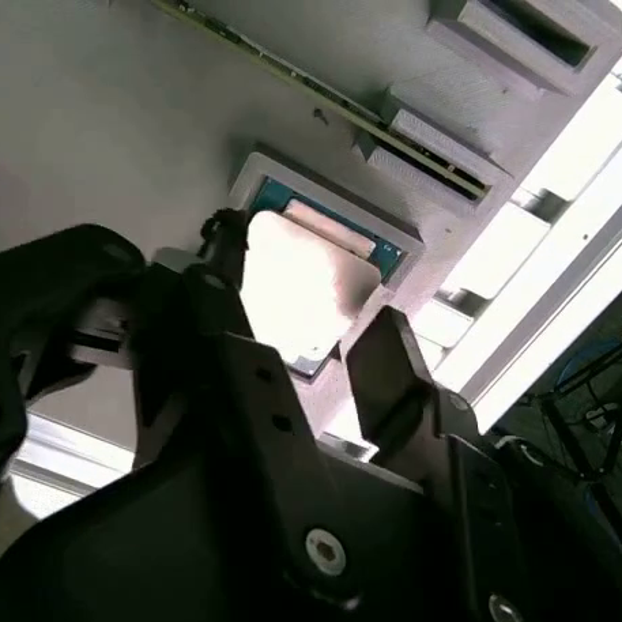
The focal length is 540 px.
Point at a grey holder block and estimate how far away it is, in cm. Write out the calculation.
Location: (541, 46)
Endpoints: (455, 49), (618, 49)
Apparent size = 618 − 455 = 163 px
True size ≈ 3.7 cm
Depth = focal length × true size / apparent size = 540 × 3.7 / 163 = 12.3 cm
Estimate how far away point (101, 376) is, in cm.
20.4
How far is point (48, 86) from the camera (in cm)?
15.0
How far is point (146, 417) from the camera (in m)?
0.106
